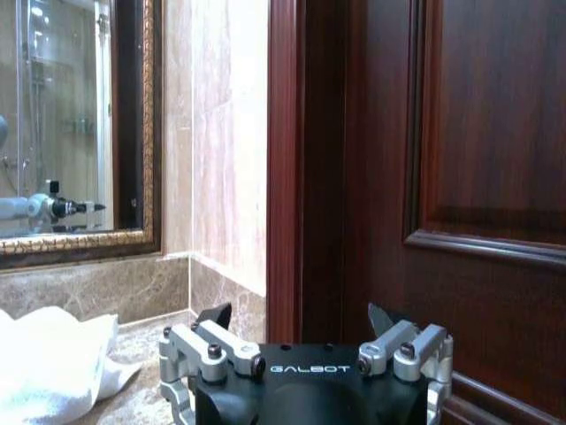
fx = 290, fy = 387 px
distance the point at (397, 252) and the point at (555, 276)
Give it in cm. They're about 17.1 centimeters apart.
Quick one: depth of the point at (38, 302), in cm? Looks like 57.5 centimeters.
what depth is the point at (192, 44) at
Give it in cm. Maybe 76.7 centimeters.
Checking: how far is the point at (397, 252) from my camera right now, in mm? 418 millimeters or so.
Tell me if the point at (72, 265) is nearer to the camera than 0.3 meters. No.
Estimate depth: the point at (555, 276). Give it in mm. Estimated at 286 millimeters.
